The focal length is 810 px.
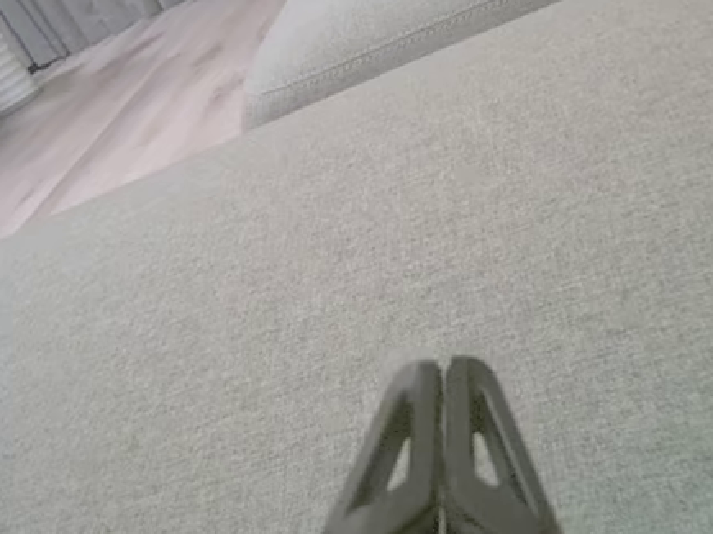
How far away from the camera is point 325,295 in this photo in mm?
276

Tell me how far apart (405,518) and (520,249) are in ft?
0.585

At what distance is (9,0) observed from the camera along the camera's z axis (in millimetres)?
4088

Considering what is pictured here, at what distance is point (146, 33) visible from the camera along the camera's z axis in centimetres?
359.9

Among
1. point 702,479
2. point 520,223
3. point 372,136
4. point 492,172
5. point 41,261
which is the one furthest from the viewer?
point 41,261

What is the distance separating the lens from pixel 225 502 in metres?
0.223

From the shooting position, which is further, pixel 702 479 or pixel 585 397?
pixel 585 397

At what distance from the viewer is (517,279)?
0.775ft

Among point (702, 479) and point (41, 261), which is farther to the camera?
point (41, 261)

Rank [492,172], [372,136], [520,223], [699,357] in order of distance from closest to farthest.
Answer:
1. [699,357]
2. [520,223]
3. [492,172]
4. [372,136]

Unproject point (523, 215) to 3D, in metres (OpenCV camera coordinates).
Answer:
(0.054, -0.017, 0.259)

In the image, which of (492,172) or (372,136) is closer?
(492,172)

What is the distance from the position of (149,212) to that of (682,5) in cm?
27.4

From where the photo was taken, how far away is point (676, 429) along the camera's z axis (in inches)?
6.89

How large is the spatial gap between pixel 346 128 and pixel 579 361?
8.79 inches

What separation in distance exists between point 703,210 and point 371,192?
0.136 m

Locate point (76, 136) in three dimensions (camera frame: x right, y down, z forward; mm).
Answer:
(-846, -392, 2573)

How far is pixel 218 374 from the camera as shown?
270 mm

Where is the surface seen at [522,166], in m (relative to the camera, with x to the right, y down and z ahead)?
(0.059, -0.036, 0.283)

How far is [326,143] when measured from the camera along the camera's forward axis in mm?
390

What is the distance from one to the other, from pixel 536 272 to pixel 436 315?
1.27 inches

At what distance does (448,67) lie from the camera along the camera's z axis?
410 millimetres

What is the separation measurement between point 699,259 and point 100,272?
271mm
